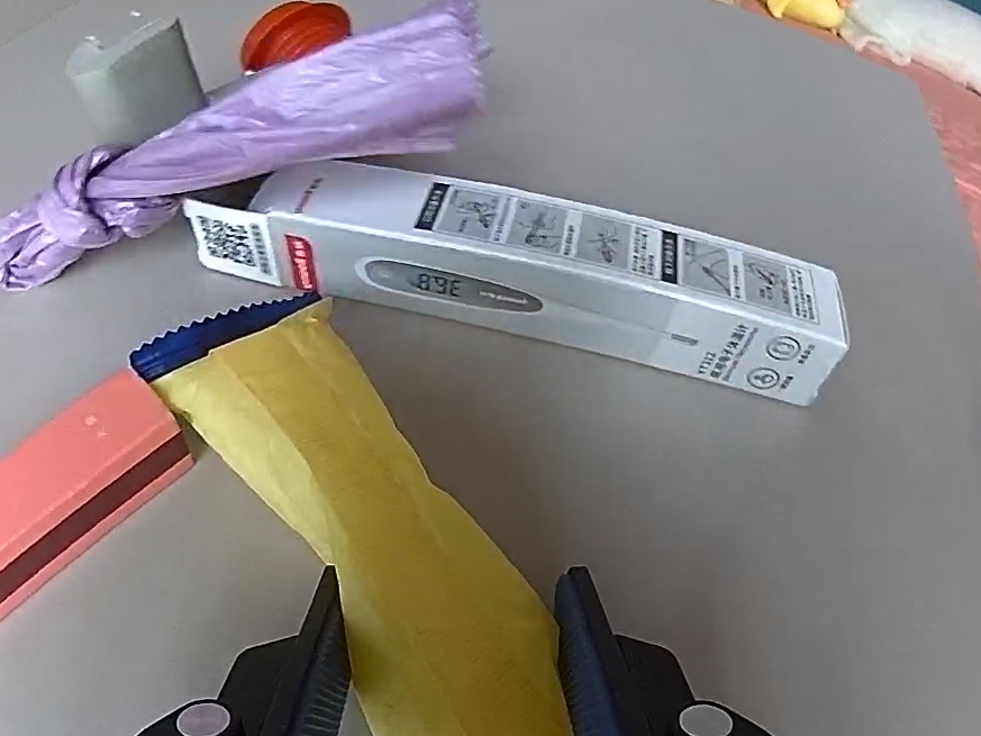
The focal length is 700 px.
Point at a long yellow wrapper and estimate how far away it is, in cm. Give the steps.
Location: (345, 453)
Opposite edges: (351, 676), (523, 575)
Size in the image = √((523 − 351)² + (676 − 575)²) = 199 px
Physical size ≈ 3.2 cm
Distance from the camera = focal length × physical size ÷ size in the image = 700 × 3.2 ÷ 199 = 11.3 cm
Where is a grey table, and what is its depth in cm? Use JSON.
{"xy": [682, 93], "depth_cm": 25.7}
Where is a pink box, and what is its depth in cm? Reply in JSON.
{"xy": [42, 509], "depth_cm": 11.3}
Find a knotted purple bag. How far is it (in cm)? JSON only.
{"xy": [278, 116], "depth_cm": 13.7}
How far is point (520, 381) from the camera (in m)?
0.161
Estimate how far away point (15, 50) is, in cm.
27.1
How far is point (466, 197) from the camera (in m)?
0.158
